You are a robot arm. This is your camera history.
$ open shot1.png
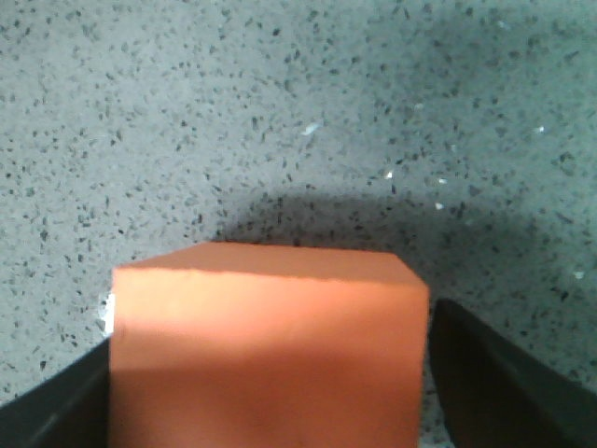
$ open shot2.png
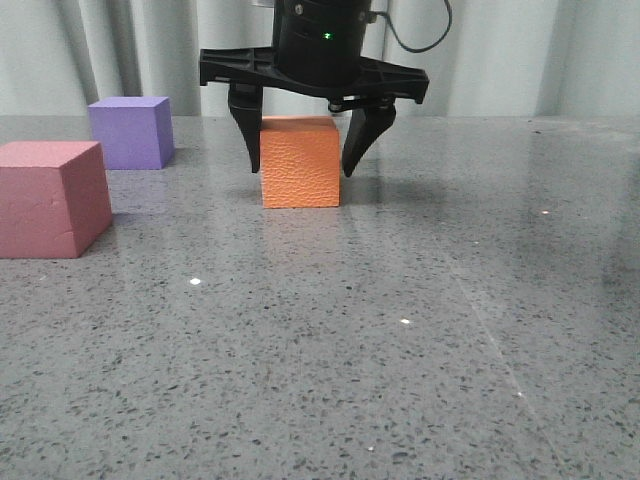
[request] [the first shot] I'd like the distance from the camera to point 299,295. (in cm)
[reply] approximately 8.5 centimeters
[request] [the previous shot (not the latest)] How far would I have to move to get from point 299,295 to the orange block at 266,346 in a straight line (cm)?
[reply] approximately 1.1 centimeters
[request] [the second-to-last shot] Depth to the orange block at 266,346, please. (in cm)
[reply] approximately 8.5 centimeters
